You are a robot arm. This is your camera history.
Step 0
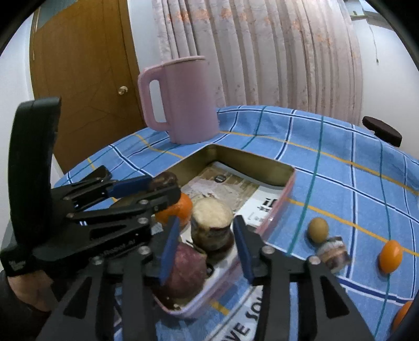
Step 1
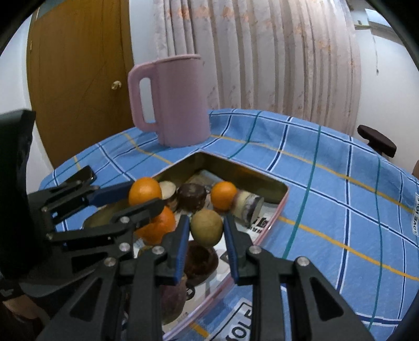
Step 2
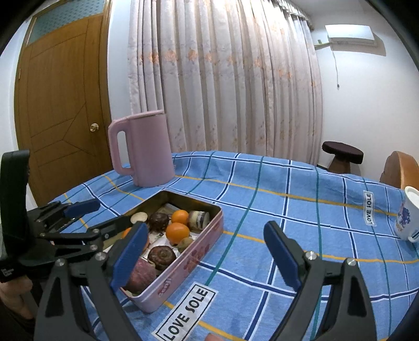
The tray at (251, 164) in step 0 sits 22.4 cm from the camera.
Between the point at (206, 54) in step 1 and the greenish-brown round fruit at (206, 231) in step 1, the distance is 100.0 cm.
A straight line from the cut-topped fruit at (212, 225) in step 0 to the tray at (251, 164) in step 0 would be 14.1 cm long.
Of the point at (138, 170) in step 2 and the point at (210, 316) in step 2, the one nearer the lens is the point at (210, 316) in step 2.
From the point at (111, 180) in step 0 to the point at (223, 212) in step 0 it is 12.2 cm.
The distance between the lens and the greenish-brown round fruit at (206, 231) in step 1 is 11.0 cm.
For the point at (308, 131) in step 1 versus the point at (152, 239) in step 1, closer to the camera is the point at (152, 239) in step 1.
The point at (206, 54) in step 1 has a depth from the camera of 73.9 cm.
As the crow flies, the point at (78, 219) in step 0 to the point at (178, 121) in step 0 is 32.5 cm.
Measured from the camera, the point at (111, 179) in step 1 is 28.1 cm away.
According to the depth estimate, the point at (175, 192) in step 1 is 20.0 cm from the camera.
